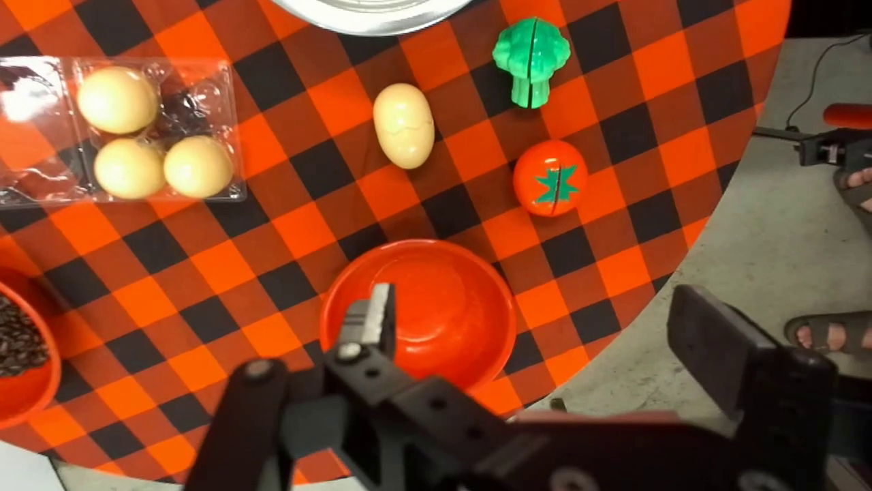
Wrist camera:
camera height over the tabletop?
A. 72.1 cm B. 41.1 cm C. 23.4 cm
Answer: B.
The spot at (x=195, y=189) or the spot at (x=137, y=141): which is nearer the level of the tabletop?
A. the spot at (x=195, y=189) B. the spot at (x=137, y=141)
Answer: B.
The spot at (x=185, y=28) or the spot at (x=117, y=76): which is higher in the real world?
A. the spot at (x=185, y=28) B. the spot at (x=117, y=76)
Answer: B.
